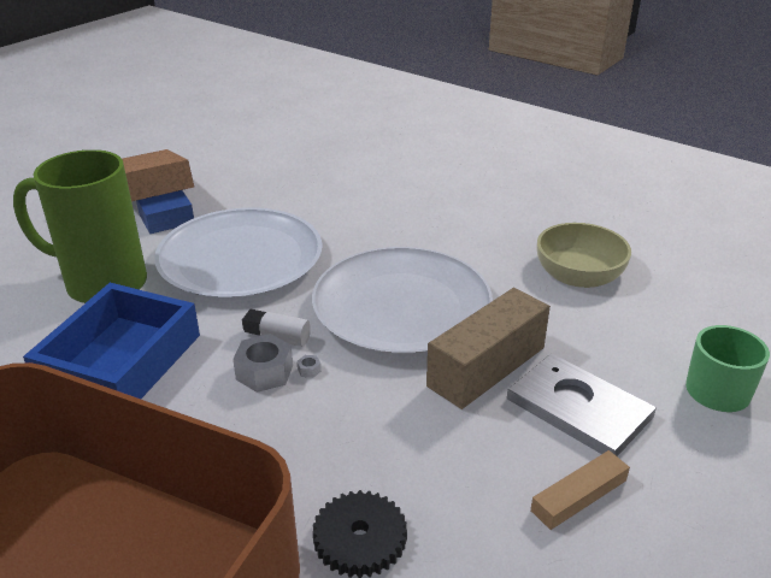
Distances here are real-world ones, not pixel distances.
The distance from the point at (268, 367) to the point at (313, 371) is 3.7 cm.
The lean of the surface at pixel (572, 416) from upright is 90 deg.
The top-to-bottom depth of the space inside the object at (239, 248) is 0.9 cm.
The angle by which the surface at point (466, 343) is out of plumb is 90 deg.
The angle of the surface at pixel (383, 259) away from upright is 63 deg.
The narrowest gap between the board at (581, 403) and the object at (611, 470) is 0.6 cm.
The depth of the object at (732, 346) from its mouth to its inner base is 3.7 cm.
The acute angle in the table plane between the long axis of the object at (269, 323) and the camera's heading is 72 deg.
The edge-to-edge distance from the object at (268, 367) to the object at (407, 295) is 3.7 cm.
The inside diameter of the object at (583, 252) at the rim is 7.6 cm.
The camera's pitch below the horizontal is 35 deg.
